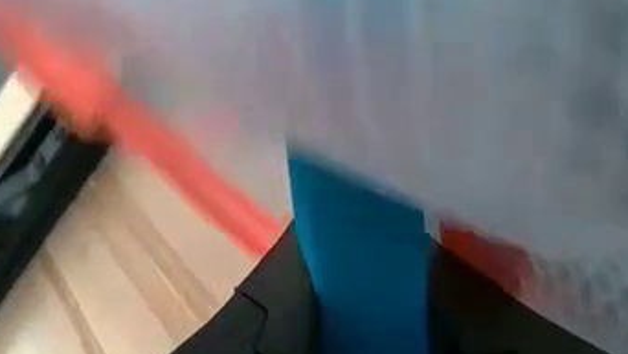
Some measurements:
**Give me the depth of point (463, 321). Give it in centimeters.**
about 6.8 centimeters

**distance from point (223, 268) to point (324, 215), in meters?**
about 0.191 meters

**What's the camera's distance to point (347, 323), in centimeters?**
about 7.5 centimeters

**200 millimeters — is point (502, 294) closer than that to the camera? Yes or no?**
yes

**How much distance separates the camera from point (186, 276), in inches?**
about 10.6 inches

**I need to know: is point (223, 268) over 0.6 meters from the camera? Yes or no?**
no

